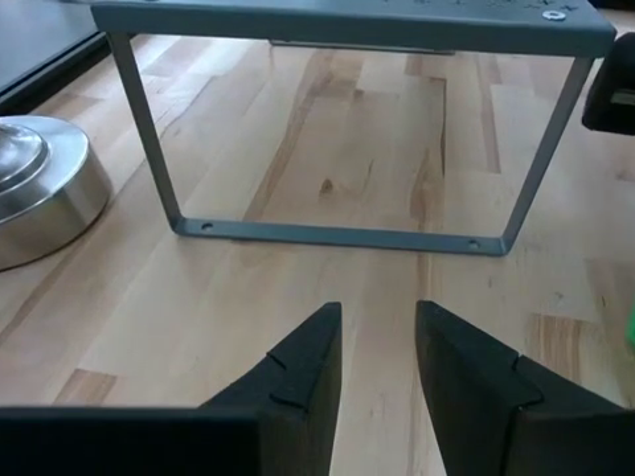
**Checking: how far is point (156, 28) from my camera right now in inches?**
The depth is 7 inches.

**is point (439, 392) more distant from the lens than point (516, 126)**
no

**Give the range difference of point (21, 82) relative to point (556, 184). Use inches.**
Roughly 3 inches farther from the camera.

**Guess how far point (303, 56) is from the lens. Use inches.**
The depth is 18 inches.

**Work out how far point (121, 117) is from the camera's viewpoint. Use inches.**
Roughly 15 inches.

